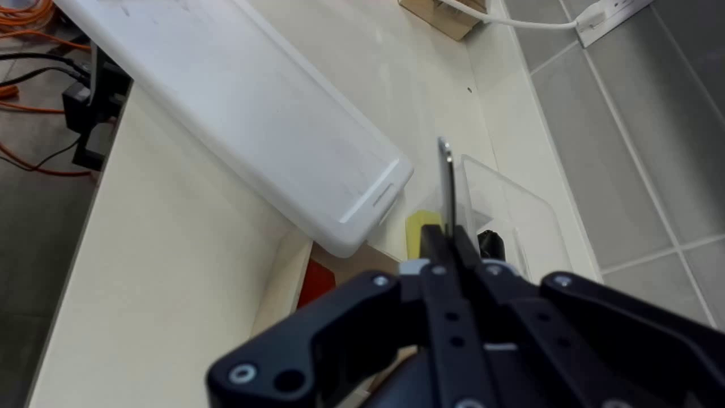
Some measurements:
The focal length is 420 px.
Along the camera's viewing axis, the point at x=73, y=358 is 26 centimeters out.
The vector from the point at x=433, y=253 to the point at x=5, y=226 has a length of 119 centimeters.
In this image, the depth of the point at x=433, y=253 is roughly 14 centimeters.
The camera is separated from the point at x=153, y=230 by 32 centimeters.
